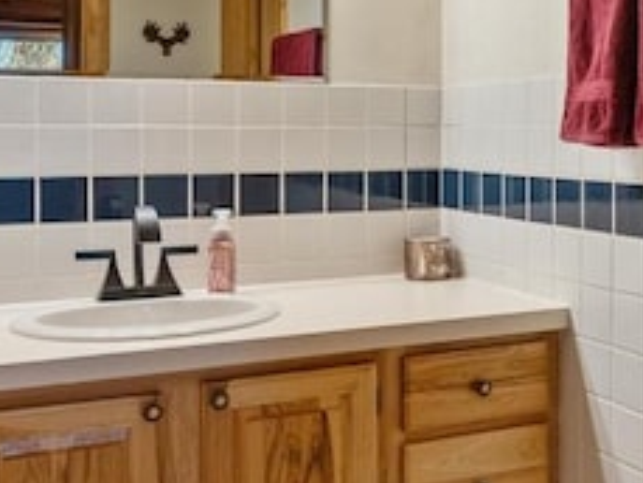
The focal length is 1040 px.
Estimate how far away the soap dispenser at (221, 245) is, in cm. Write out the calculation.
Endpoints: (222, 207), (221, 294)
Actual span ≈ 18.8 cm
Apparent span = √((222 − 221)² + (294 − 207)²) = 87 px
Distance from the camera = focal length × actual span / apparent span = 1040 × 18.8 / 87 = 224.7 cm
